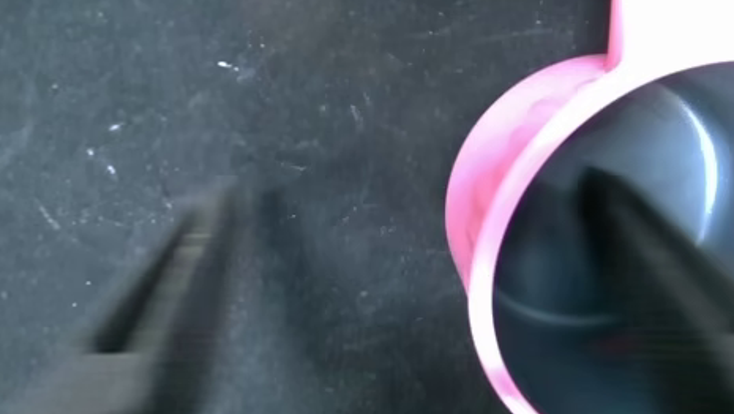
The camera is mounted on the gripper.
<question>Which is more close to camera, the spot at pixel (43, 217) or the spot at pixel (529, 383)? Return JSON.</question>
<answer>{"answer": "spot at pixel (529, 383)"}</answer>
<question>What's the depth to the spot at pixel (235, 30)? Measure in inches. Return JSON.</question>
<answer>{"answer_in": 5.0}</answer>
<question>Depth estimate for the spot at pixel (3, 368), please. Measure in inches. Return JSON.</question>
<answer>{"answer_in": 6.0}</answer>
<question>I'd like to know the distance between the spot at pixel (138, 185) and the spot at pixel (43, 217). Measure in inches. Return JSON.</question>
<answer>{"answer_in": 1.1}</answer>
<question>distance camera the spot at pixel (321, 364)
Measure in inches. Return JSON.</question>
<answer>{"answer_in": 6.1}</answer>
<question>I want to know how far the spot at pixel (138, 185) is from the camera. Measure in inches. Return JSON.</question>
<answer>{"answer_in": 5.4}</answer>
<question>What is the distance between the spot at pixel (354, 78) and the spot at pixel (321, 364), measured point to point? Measure in inches. Return JSON.</question>
<answer>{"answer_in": 3.3}</answer>
<question>Give me the direct distance from the spot at pixel (235, 30) to the spot at pixel (529, 383). Measure in inches. Return JSON.</question>
<answer>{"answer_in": 4.2}</answer>
